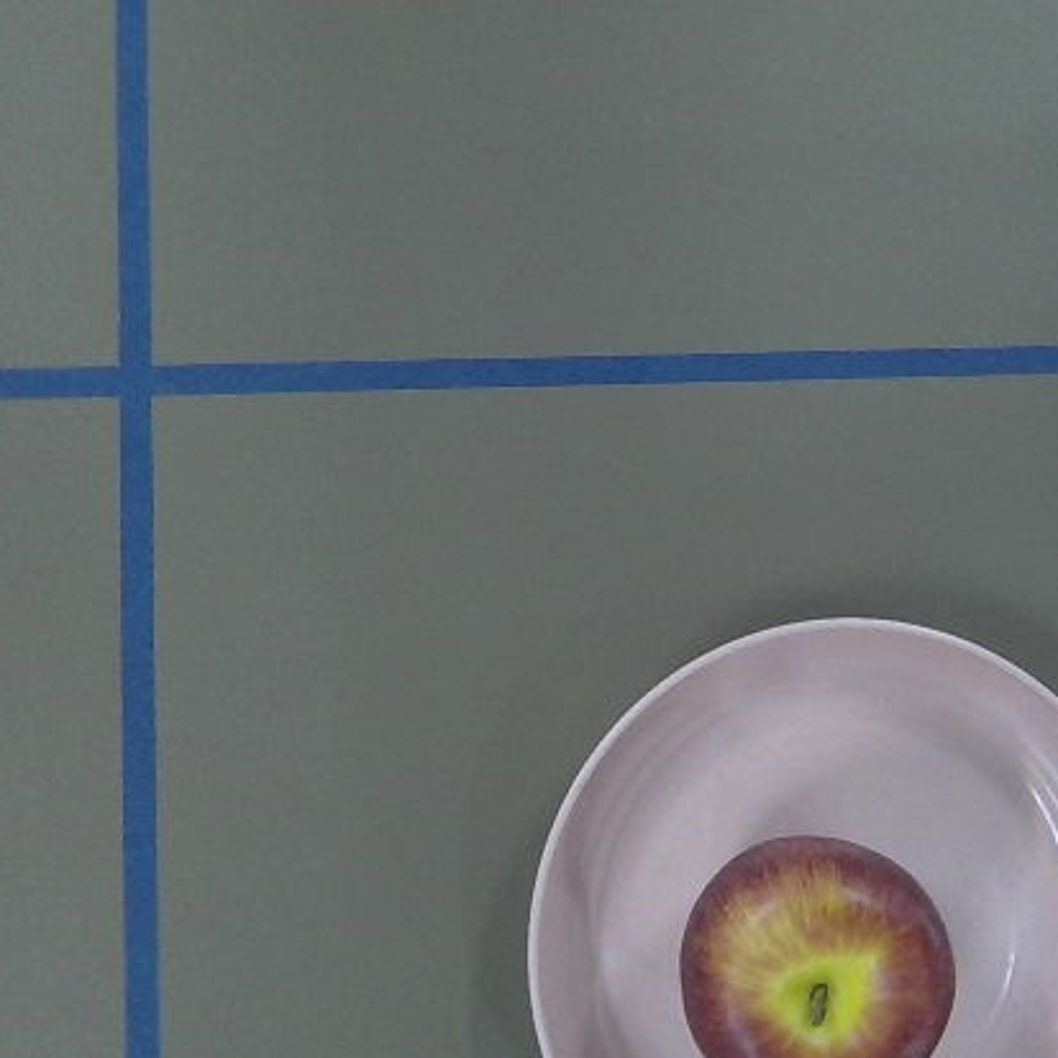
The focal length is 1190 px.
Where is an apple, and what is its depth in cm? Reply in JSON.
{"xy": [818, 984], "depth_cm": 32.4}
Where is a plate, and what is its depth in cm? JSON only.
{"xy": [887, 736], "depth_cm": 39.9}
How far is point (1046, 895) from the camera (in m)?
0.40
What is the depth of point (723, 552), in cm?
40.5
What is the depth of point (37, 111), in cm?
39.7
